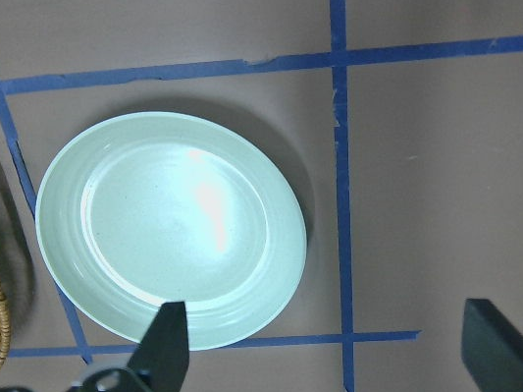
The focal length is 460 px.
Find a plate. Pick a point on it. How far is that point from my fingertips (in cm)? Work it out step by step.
Where the fingertips would meet: at (324, 310), depth ≈ 15.9 cm
Plate: at (162, 209), depth ≈ 34.4 cm
Forward = object depth - fingertip depth = 34.4 - 15.9 = 18.5 cm
Right of the fingertips ≈ -10.8 cm
Down from the fingertips ≈ -3.1 cm
Distance = sqrt(forward^2 + right^2 + down^2) = sqrt(18.5^2 + (-10.8)^2 + (-3.1)^2) = 21.6 cm
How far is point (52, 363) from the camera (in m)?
0.42
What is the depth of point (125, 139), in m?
0.31
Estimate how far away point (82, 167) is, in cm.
32.4
